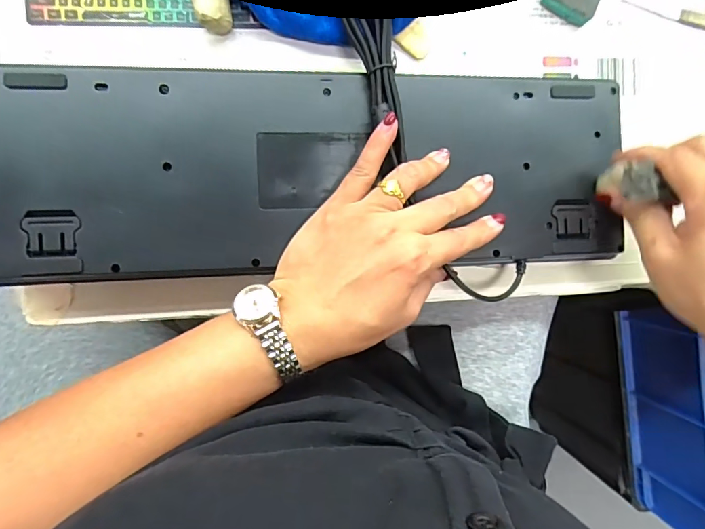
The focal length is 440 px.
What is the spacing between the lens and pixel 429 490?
0.582ft

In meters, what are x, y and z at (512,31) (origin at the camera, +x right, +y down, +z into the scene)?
(0.124, -0.181, 0.347)

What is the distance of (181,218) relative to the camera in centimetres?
28.2

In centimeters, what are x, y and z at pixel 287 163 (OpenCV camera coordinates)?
(-4.3, -6.7, 29.2)

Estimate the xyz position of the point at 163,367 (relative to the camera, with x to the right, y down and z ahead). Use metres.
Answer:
(-0.105, 0.058, 0.245)

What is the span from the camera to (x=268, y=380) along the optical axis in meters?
0.253

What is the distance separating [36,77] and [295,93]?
0.510 ft

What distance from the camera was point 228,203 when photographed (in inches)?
11.23

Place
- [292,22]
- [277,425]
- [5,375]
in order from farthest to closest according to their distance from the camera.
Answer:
1. [5,375]
2. [292,22]
3. [277,425]

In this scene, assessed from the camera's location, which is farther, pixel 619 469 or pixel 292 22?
pixel 619 469

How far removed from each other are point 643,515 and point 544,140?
2.421 ft

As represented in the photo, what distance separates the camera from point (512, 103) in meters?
0.319

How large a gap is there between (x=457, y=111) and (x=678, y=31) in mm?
222

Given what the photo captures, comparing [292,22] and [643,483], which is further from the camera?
[643,483]

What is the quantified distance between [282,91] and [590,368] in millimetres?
765

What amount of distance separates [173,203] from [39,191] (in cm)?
7.7

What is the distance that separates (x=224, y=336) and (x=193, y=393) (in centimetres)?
3.4

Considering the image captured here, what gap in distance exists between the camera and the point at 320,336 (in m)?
0.257

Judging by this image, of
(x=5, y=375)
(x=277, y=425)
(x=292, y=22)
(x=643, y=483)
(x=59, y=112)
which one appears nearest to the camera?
(x=277, y=425)

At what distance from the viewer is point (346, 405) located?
26.7cm

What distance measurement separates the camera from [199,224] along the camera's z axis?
283 mm

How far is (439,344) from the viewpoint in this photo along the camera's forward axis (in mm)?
400
